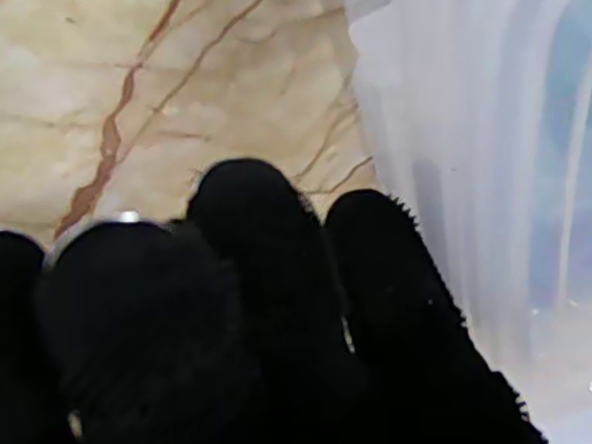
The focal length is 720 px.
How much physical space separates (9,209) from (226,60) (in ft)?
0.19

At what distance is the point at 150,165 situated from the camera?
170 mm

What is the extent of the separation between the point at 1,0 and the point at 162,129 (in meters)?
0.04

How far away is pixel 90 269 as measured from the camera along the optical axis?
0.09 m

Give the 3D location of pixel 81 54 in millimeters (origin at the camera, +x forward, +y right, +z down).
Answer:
(148, -41, -33)

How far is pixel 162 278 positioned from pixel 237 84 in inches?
3.43

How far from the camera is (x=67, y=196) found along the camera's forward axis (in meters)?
0.17

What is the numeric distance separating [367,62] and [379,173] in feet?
0.11

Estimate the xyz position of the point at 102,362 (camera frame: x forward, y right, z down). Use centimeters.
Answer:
(8.3, -2.1, 1.6)

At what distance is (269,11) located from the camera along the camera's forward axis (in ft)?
0.52

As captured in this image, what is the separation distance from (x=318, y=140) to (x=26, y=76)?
0.07m

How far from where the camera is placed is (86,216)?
0.17m

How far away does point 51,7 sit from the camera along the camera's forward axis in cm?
14.0

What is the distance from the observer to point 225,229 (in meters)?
0.10

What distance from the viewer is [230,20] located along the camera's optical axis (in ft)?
0.51

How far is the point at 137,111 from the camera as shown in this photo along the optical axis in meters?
0.16

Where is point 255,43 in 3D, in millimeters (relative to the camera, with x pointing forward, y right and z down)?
(161, -8, -39)
